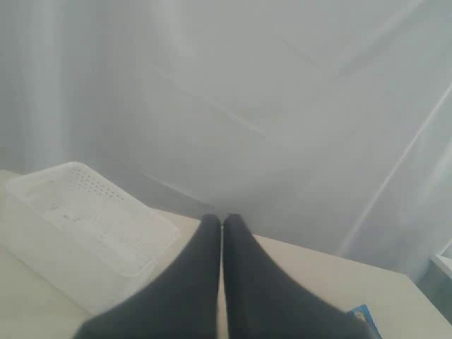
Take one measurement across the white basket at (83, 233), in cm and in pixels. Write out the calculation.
Actual size ≈ 18.6 cm
Edge pixels: (46, 277), (110, 182)
Apparent size = √((110 − 46)² + (277 − 182)²) = 115 px
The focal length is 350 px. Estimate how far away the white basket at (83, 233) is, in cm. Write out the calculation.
Depth = focal length × actual size / apparent size = 350 × 18.6 / 115 = 56.6 cm
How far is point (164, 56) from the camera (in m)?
0.89
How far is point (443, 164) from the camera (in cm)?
119.9
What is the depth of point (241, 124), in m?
1.03
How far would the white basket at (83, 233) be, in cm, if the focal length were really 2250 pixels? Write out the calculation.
Depth = focal length × actual size / apparent size = 2250 × 18.6 / 115 = 363.9 cm
